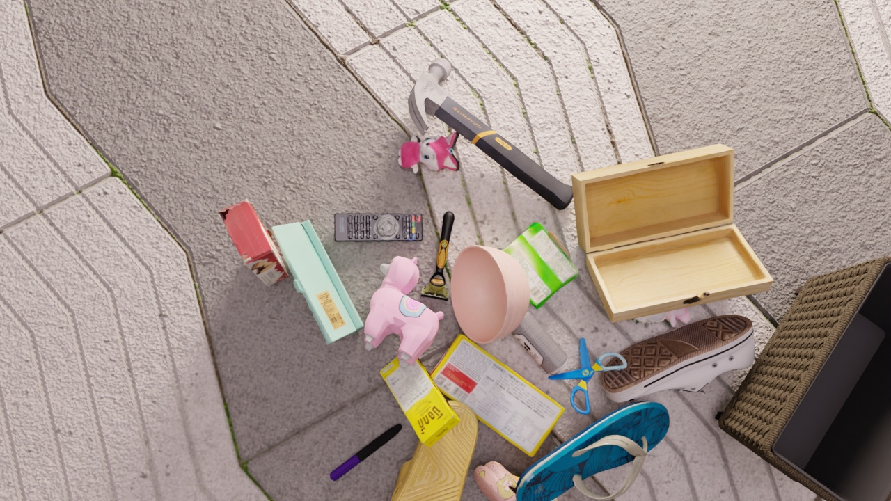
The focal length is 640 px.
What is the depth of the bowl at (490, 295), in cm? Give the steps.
Edge pixels: (484, 246), (484, 344)
Actual span across the line of sight ~ 14.9 cm
Span in the image = 344 - 246 = 98 px
Depth = focal length * actual span / span in the image = 640 * 14.9 / 98 = 97.3 cm
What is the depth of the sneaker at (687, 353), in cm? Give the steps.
Edge pixels: (602, 388), (753, 333)
Actual span across the line of sight ~ 25.1 cm
Span in the image = sqrt((753 - 602)**2 + (388 - 333)**2) = 161 px
Depth = focal length * actual span / span in the image = 640 * 25.1 / 161 = 99.8 cm
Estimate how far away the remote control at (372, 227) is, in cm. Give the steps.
Edge pixels: (334, 227), (422, 227)
Actual span across the line of sight ~ 14.1 cm
Span in the image = 422 - 334 = 88 px
Depth = focal length * actual span / span in the image = 640 * 14.1 / 88 = 102.5 cm
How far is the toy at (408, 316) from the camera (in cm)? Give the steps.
Edge pixels: (407, 258), (408, 363)
Actual span across the line of sight ~ 16.1 cm
Span in the image = sqrt((408 - 407)**2 + (363 - 258)**2) = 105 px
Depth = focal length * actual span / span in the image = 640 * 16.1 / 105 = 98.1 cm
